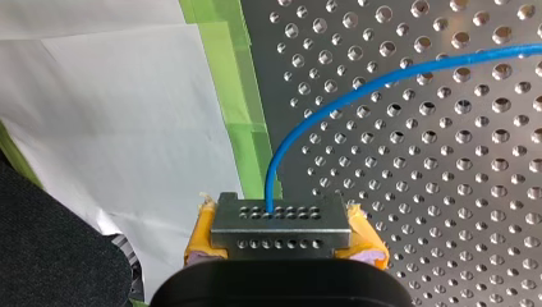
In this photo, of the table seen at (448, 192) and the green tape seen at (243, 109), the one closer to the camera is the table.
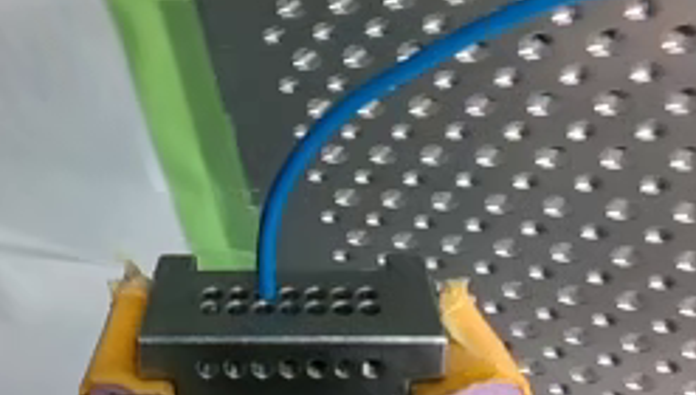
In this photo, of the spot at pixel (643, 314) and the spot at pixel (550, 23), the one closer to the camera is the spot at pixel (550, 23).
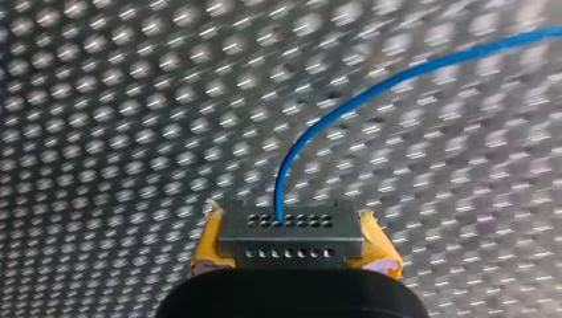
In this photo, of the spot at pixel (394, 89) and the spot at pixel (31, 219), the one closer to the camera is the spot at pixel (394, 89).
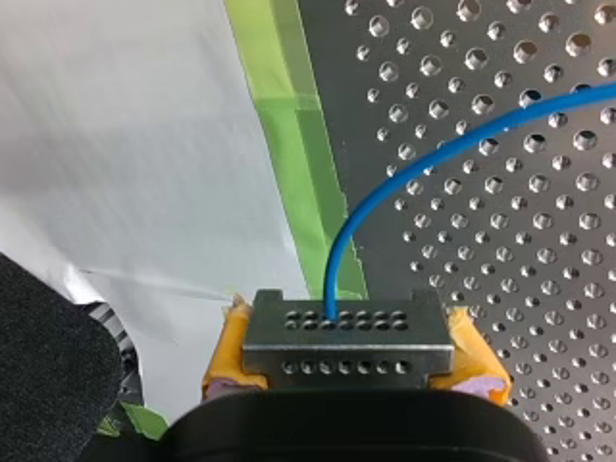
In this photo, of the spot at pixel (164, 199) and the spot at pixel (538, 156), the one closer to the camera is the spot at pixel (538, 156).
